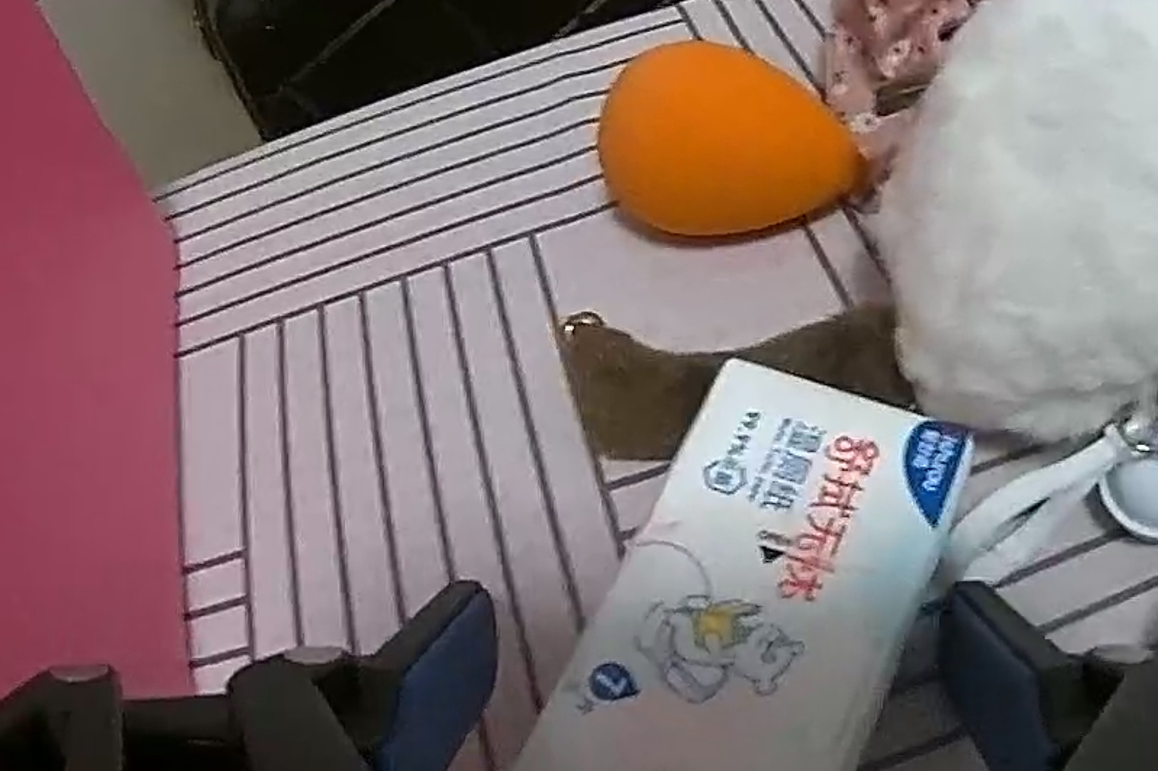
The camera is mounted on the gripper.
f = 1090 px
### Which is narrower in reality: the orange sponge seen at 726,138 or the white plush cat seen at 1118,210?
the orange sponge

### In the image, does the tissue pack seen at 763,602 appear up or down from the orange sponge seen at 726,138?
down

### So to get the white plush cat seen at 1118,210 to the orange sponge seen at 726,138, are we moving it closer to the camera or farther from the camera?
farther

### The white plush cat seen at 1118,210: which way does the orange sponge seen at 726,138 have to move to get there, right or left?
right

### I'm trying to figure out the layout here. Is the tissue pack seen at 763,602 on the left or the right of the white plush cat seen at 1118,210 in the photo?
left

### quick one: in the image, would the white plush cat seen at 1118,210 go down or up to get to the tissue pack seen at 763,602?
down

